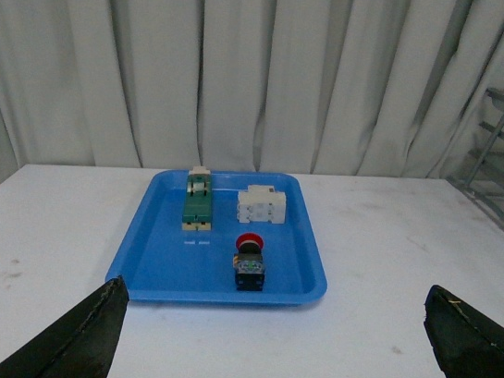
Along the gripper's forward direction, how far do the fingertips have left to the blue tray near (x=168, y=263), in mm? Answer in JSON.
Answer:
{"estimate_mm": 322}
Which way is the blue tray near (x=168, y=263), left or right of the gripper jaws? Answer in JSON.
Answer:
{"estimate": "left"}
